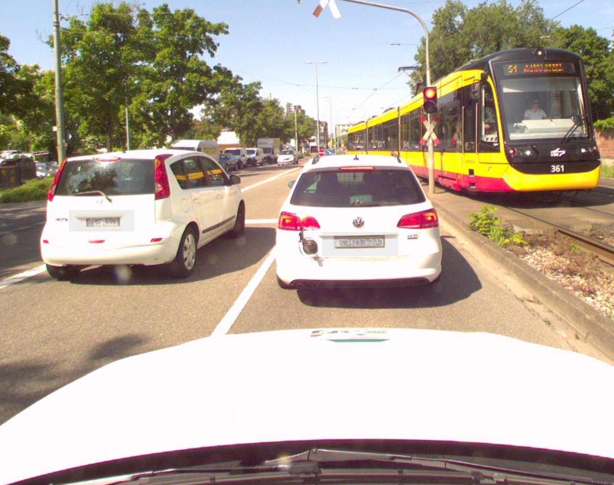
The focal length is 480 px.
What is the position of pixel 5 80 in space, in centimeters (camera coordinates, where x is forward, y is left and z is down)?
(2550, 1574, -845)

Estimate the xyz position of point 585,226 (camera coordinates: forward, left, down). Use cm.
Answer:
(769, -457, -25)

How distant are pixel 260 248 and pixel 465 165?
659cm

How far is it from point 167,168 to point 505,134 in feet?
24.4

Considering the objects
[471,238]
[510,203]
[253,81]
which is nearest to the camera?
[471,238]

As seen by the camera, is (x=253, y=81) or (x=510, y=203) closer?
(x=510, y=203)

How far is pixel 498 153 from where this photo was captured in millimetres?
10492

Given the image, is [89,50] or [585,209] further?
[89,50]

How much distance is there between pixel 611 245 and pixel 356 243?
14.9ft

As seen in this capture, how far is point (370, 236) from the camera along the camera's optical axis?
181 inches

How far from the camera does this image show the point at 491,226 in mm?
7505

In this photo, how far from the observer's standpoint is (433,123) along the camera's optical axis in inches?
513

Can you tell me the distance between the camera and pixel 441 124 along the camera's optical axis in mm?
13179

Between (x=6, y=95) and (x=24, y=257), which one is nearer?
(x=24, y=257)

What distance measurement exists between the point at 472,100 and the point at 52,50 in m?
19.8

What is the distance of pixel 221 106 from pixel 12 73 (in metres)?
23.3

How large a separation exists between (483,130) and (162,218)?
7958 mm

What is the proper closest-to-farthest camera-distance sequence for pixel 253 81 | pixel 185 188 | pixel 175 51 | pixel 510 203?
pixel 185 188
pixel 510 203
pixel 175 51
pixel 253 81

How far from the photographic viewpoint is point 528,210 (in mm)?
9300

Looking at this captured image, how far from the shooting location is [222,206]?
7.46 m

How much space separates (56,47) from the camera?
2156cm

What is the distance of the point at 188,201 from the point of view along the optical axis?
20.2ft

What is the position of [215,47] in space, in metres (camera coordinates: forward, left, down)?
(33.78, 6.63, -13.94)
